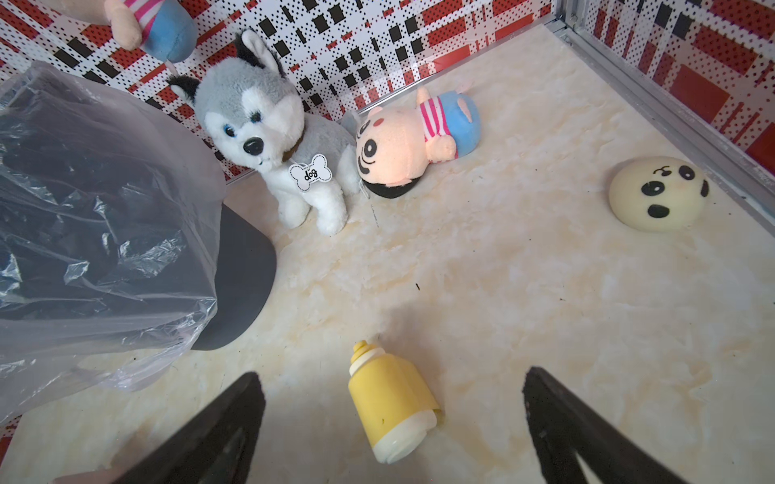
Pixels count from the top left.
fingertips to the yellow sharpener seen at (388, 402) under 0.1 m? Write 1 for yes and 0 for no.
0
